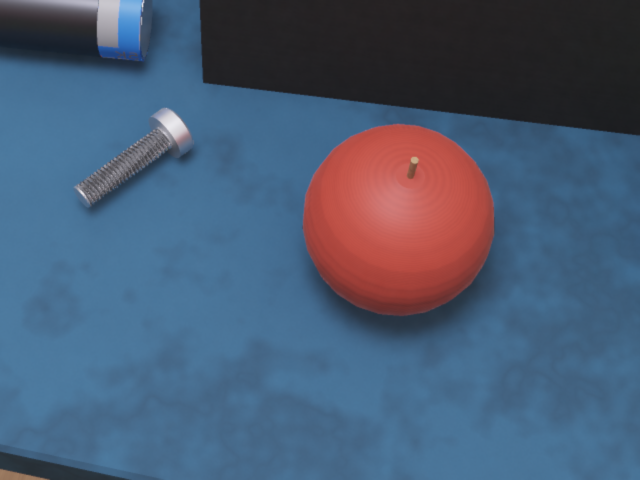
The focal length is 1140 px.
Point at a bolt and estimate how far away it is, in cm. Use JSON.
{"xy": [138, 156], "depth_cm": 42.8}
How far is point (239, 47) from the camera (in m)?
0.437
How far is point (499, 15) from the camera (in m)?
0.405
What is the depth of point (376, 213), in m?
0.372
